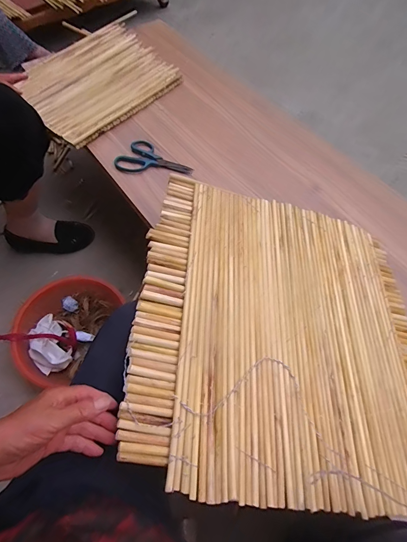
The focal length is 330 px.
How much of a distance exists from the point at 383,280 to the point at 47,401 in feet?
1.810

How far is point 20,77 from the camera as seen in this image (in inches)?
34.41

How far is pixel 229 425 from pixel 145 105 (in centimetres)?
79.6

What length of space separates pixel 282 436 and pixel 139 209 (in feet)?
1.664

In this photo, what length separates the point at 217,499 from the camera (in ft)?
1.147

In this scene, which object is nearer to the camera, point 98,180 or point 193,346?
point 193,346

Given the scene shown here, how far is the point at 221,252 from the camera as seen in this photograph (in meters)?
0.512

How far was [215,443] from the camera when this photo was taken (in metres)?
0.376

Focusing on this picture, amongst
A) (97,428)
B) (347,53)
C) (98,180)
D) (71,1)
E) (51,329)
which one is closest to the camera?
(97,428)

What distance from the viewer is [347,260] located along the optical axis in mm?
582

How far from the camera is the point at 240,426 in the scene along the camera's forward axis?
0.395m

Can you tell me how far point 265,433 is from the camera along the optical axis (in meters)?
0.399

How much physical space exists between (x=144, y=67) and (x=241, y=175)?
0.441 metres

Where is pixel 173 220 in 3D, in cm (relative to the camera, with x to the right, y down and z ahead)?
(-4.8, -8.0, 52.7)

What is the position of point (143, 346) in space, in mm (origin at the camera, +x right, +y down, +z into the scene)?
(-76, 94, 415)

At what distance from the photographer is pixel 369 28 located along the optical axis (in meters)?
1.480

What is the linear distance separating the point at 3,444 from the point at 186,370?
0.647 ft

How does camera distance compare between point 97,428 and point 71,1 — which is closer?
point 97,428

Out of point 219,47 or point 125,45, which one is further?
point 219,47

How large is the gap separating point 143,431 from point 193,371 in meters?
0.087

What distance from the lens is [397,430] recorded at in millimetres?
453

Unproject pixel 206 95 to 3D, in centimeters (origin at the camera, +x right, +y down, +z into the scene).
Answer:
(0.8, -47.3, 89.0)

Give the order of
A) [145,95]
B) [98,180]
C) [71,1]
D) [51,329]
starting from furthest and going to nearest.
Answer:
[71,1] > [98,180] > [145,95] > [51,329]
